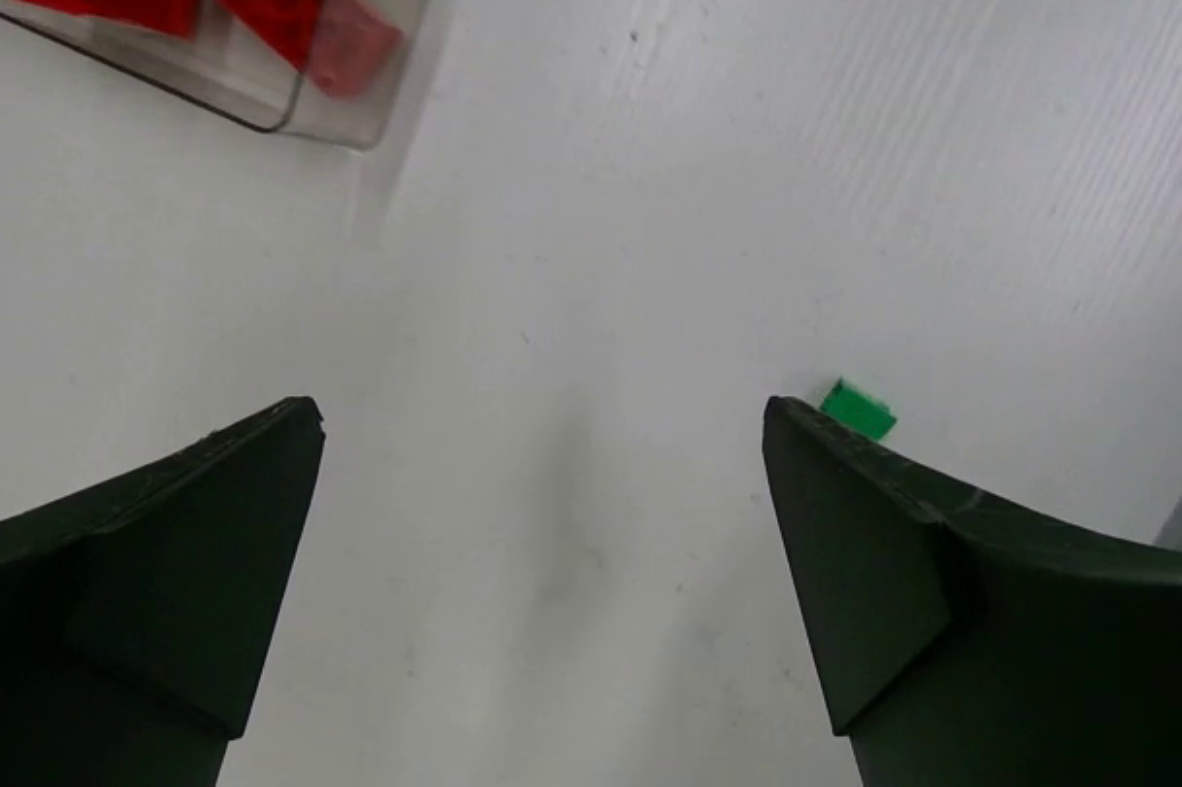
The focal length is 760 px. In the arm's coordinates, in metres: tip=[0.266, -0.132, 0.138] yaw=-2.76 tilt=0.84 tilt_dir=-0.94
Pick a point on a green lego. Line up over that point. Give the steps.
Green lego: at (846, 403)
Going straight down, the gripper lands at: (644, 347)
Offset right in the image ≈ 0.068 m
Offset up in the image ≈ -0.016 m
Image right, in the arm's axes = (cos(yaw), sin(yaw)) = (cos(-2.76), sin(-2.76)) = (-0.928, -0.372)
Image up, in the arm's axes = (-sin(yaw), cos(yaw)) = (0.372, -0.928)
Move = offset right · image right + offset up · image up = 0.068 · (-0.928, -0.372) + (-0.016) · (0.372, -0.928) = (-0.069, -0.010) m
Goal = tip + move = (0.266, -0.132) + (-0.069, -0.010) = (0.197, -0.142) m
Distance to move = √((-0.069)² + (-0.010)²) = 0.070 m
Lined up before moving (within 0.02 m)? 0.070 ≥ 0.02, so no
